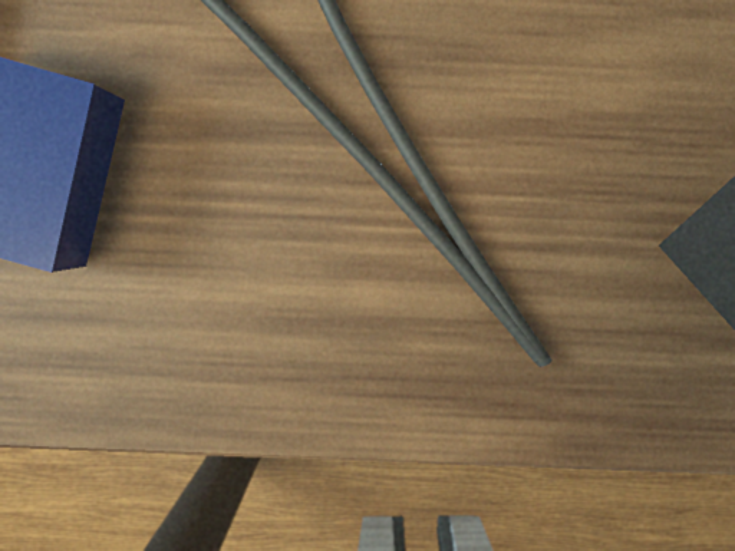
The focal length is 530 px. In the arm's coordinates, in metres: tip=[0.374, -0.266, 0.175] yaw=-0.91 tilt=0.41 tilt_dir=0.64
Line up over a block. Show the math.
Block: pixel (52, 164)
Going straight down, the gripper lands at: (396, 394)
Gap right in the picture ≈ -0.104 m
Gap up in the picture ≈ 0.078 m
Picture right, in the arm's axes = (cos(yaw), sin(yaw)) = (cos(-0.91), sin(-0.91)) = (0.614, -0.790)
Picture up, in the arm's axes = (-sin(yaw), cos(yaw)) = (0.790, 0.614)
Move = gap right × picture right + gap up × picture up = -0.104 × (0.614, -0.790) + 0.078 × (0.790, 0.614) = (-0.002, 0.130) m
Goal = tip + move = (0.374, -0.266) + (-0.002, 0.130) = (0.372, -0.136) m
Length of the move = √((-0.002)² + 0.130²) = 0.130 m
Already lined up (within 0.02 m)? 0.130 ≥ 0.02, so no
